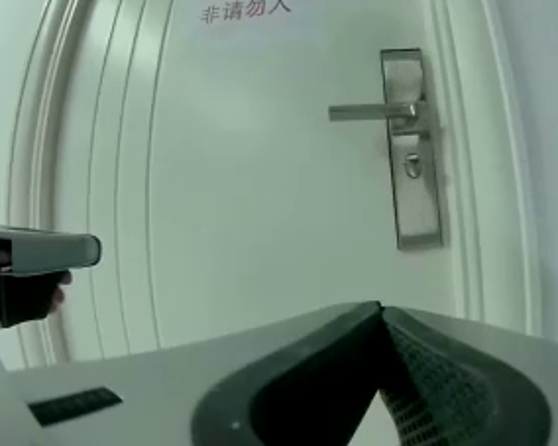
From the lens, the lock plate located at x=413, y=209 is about 16.6 inches away.
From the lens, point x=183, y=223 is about 21.3 inches away.
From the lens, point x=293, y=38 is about 18.9 inches away.
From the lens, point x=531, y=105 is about 12.5 inches away.
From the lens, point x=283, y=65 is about 19.1 inches away.
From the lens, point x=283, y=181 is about 19.2 inches away.
